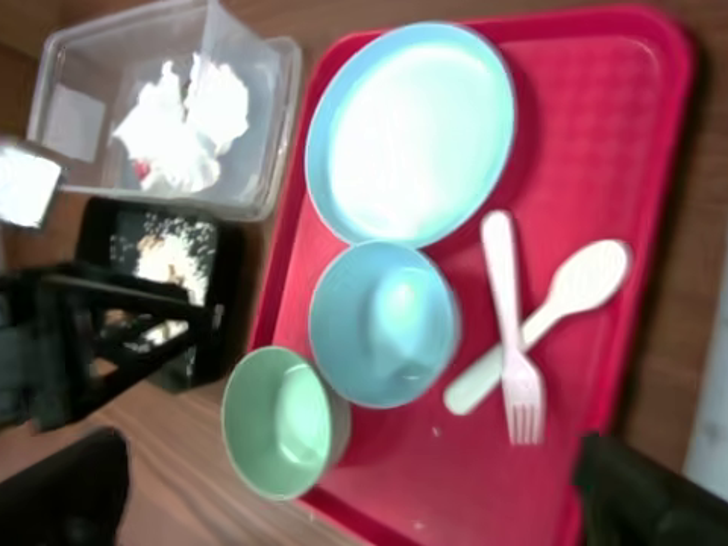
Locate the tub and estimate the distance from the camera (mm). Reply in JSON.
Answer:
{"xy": [160, 61], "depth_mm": 554}

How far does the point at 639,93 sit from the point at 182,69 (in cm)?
44.7

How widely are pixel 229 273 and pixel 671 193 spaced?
371 millimetres

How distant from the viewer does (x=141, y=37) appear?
1.687 ft

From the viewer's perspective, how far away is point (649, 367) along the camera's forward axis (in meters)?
0.30

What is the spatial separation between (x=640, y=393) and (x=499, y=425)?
0.09 meters

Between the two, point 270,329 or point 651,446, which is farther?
point 270,329

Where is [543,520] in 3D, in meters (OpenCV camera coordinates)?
(0.118, 0.163, 0.324)

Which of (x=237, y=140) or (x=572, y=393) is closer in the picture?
(x=572, y=393)

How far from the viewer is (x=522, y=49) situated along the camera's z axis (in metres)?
0.36

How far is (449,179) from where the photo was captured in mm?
381

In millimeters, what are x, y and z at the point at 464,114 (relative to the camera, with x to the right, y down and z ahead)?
(77, -121, 376)

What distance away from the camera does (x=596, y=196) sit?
0.33m

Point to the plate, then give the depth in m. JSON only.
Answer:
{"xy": [411, 129], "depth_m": 0.404}

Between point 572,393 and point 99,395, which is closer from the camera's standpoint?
point 99,395

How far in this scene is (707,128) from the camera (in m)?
0.30

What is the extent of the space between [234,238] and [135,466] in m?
0.30

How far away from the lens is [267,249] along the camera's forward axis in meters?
0.48

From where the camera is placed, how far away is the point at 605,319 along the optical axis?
1.034 feet
